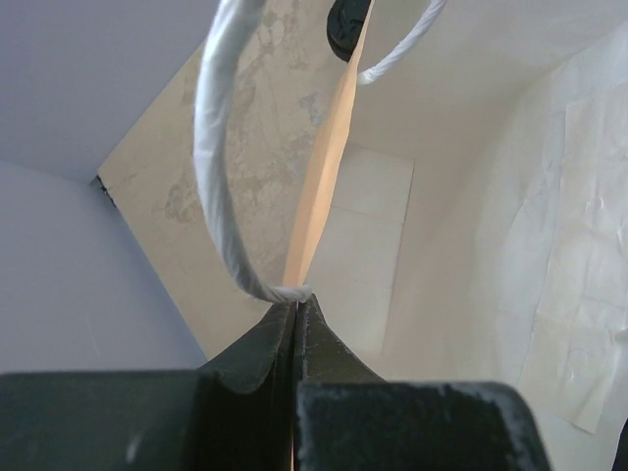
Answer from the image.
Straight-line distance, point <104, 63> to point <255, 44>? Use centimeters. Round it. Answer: 23 centimeters
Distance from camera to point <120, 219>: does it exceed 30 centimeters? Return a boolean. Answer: True
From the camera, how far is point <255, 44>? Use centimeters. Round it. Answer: 60 centimeters
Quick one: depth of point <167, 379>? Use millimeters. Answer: 34 millimeters
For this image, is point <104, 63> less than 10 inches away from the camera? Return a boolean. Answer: False
